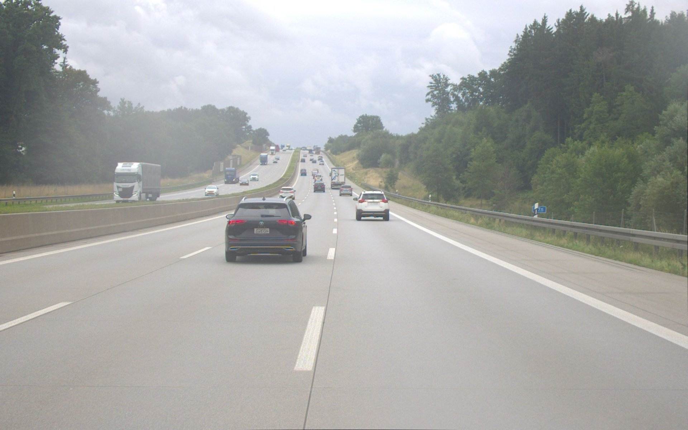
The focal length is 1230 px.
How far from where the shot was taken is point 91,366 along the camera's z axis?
35.3 feet

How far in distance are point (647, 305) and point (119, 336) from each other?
7.94 meters

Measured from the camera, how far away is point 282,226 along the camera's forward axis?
81.3ft

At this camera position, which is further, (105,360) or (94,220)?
(94,220)

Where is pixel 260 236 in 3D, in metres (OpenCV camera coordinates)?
(-1.63, 0.51, 24.67)

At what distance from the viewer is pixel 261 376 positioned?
33.9 ft

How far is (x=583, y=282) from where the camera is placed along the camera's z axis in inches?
856

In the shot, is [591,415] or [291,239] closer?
[591,415]

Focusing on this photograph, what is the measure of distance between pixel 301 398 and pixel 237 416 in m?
0.90

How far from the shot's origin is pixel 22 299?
1744cm

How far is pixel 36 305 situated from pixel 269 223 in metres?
8.51

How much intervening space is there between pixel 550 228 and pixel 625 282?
23749mm

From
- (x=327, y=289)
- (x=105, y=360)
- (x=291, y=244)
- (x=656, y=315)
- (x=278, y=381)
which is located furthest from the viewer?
(x=291, y=244)

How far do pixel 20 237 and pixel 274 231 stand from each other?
1039 cm

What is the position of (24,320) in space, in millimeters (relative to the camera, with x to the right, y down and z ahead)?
(-3760, 1291, 14560)

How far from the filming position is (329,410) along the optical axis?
8.71m

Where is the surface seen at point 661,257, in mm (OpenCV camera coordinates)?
(7041, 1026, 27052)

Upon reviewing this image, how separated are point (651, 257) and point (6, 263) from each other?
46.3 feet

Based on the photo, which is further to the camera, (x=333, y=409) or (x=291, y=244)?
(x=291, y=244)

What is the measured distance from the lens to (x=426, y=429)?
8066 mm

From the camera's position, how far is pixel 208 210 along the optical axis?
243 feet

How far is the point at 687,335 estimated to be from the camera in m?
13.6

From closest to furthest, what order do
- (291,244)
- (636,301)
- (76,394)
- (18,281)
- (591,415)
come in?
(591,415) → (76,394) → (636,301) → (18,281) → (291,244)
